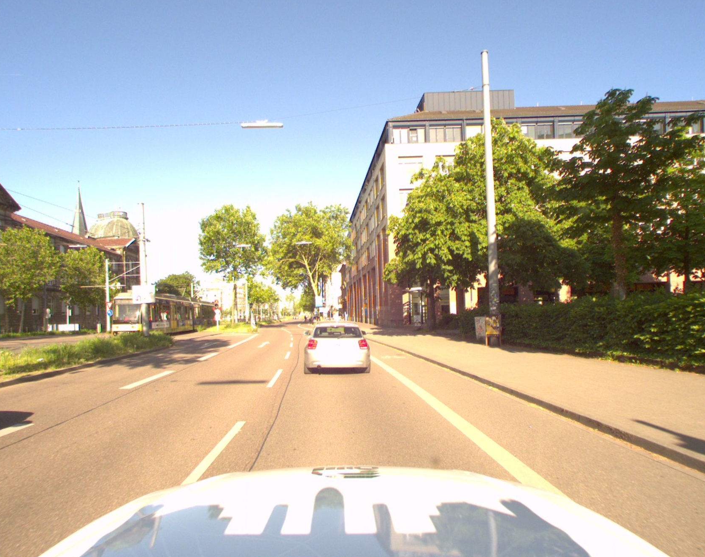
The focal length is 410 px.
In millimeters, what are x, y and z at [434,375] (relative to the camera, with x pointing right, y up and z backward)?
(2072, -2437, -10288)

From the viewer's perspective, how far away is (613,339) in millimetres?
10988

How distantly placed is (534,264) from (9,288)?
54.7 meters

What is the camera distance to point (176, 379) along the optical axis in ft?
32.5

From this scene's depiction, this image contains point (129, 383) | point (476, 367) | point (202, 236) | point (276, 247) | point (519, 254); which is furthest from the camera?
point (276, 247)

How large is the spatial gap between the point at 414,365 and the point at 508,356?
9.51 ft

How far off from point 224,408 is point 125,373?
6.13 meters

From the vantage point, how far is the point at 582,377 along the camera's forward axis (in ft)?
28.0

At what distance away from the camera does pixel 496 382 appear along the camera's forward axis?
8.52m

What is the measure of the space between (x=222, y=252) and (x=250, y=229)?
148 inches

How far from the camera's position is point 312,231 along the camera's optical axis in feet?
215

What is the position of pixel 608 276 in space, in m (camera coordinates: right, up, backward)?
(17.68, 0.11, -29.09)

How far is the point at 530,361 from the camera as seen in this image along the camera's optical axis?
443 inches

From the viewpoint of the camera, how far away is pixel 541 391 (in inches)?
288

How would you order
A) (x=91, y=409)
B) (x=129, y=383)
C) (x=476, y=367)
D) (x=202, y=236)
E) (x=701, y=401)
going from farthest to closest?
(x=202, y=236) → (x=476, y=367) → (x=129, y=383) → (x=91, y=409) → (x=701, y=401)

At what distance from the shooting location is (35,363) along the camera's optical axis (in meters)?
12.3

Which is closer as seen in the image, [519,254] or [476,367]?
[476,367]

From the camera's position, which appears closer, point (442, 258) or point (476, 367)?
point (476, 367)

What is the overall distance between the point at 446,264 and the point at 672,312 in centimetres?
1196

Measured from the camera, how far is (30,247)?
48572mm

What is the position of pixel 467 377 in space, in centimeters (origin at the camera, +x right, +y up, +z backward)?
(278, -239, -989)

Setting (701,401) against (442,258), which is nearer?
(701,401)

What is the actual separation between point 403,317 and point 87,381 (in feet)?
134
